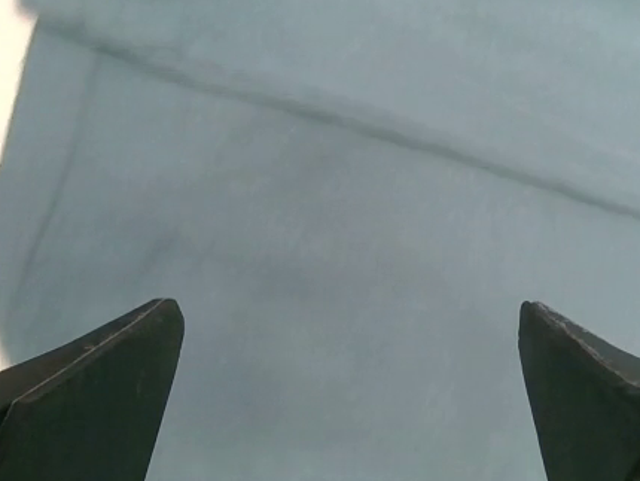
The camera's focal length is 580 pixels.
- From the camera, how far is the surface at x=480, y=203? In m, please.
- 0.250 m
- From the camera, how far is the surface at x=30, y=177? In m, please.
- 0.232 m
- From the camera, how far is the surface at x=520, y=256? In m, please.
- 0.253 m
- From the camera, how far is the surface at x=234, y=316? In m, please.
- 0.241 m
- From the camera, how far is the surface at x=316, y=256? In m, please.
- 0.243 m
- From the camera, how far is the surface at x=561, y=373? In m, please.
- 0.112 m
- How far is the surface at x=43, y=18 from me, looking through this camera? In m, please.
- 0.230 m
